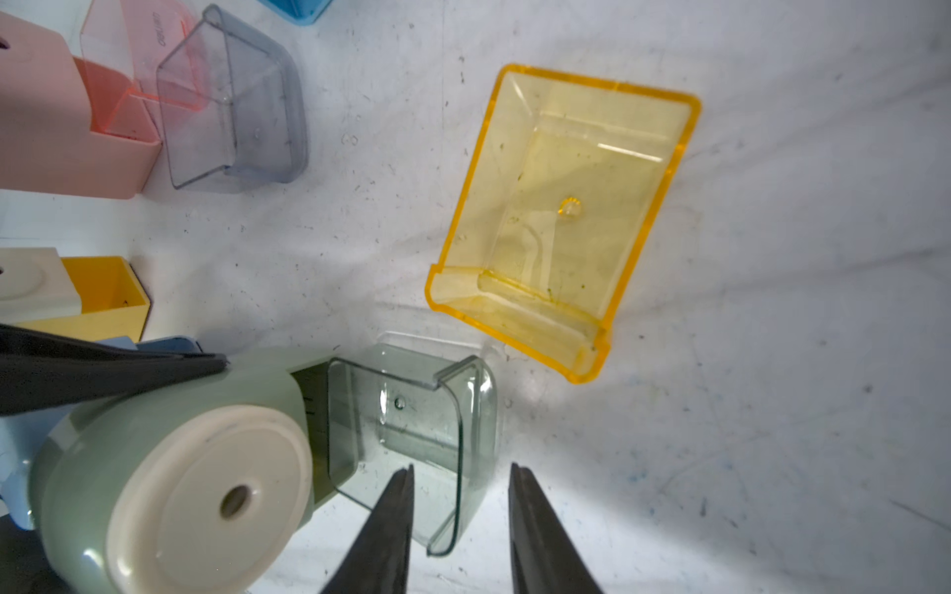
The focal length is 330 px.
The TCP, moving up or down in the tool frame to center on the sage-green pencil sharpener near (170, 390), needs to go 0.016 m up.
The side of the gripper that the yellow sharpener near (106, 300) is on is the left.
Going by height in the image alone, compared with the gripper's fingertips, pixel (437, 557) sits lower.
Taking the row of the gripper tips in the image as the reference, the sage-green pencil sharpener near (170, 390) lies above it.
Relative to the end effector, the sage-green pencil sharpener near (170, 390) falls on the left.
